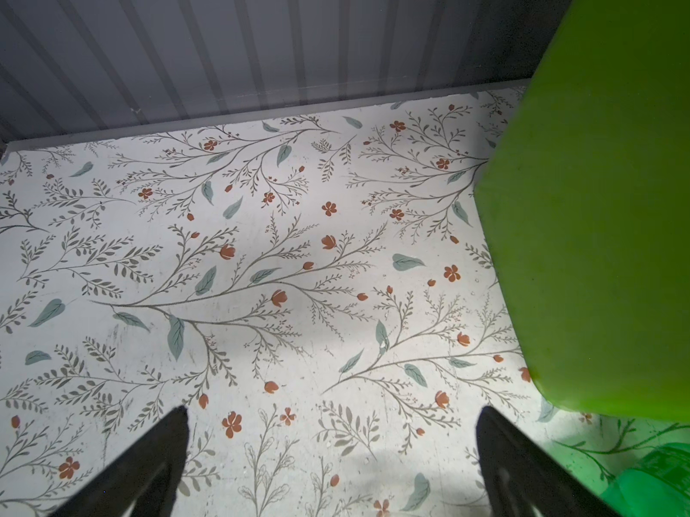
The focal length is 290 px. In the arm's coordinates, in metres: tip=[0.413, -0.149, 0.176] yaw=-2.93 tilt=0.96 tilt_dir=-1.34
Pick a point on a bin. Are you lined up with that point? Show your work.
Bin: pixel (624, 201)
Going straight down, the gripper lands at: (333, 425)
Offset right in the picture ≈ 0.158 m
Offset up in the picture ≈ 0.097 m
Picture right, in the arm's axes = (cos(yaw), sin(yaw)) = (cos(-2.93), sin(-2.93)) = (-0.978, -0.210)
Picture up, in the arm's axes = (-sin(yaw), cos(yaw)) = (0.210, -0.978)
Move = offset right · picture right + offset up · picture up = 0.158 · (-0.978, -0.210) + 0.097 · (0.210, -0.978) = (-0.134, -0.128) m
Goal = tip + move = (0.413, -0.149) + (-0.134, -0.128) = (0.279, -0.277) m
Length of the move = √((-0.134)² + (-0.128)²) = 0.185 m
Lined up (within 0.02 m)? 0.185 ≥ 0.02, so no
